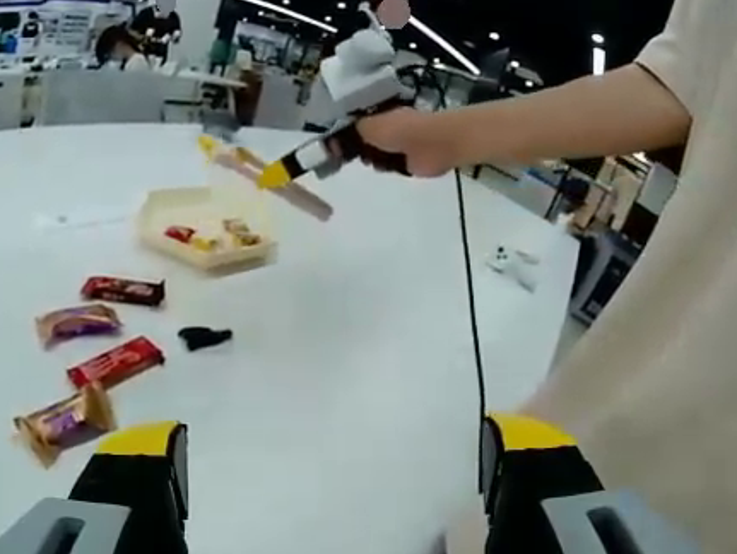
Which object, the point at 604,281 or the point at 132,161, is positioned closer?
the point at 132,161

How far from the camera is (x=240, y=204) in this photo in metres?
0.564

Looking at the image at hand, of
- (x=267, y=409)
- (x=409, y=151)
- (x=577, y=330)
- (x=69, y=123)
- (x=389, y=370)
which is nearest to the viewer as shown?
(x=267, y=409)

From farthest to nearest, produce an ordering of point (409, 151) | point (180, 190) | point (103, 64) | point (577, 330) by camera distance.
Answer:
point (577, 330) > point (103, 64) > point (180, 190) > point (409, 151)

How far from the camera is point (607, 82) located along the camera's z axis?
0.829 ft

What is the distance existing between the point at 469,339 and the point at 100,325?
0.455 m

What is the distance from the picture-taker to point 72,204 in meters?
0.409

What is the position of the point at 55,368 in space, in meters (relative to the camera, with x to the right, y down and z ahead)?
(-0.259, 0.084, 0.214)

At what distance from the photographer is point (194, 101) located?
3.340m

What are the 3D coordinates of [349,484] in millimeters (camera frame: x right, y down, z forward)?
(-11, 165, 254)

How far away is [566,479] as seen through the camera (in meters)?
0.074

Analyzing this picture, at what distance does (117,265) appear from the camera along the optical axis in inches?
13.89

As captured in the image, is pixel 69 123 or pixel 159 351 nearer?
pixel 159 351

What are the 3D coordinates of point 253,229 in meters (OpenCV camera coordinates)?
(-0.177, -0.072, 0.540)

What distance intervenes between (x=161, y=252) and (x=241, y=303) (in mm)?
136

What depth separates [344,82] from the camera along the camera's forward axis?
30.5cm

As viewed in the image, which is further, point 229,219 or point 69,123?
point 69,123

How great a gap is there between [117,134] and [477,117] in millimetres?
895

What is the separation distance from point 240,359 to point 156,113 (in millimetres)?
1133

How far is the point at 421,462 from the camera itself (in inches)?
11.66

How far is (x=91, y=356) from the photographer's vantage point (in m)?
0.245

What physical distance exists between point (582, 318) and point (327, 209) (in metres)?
3.173

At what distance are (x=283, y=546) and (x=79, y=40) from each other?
6170mm
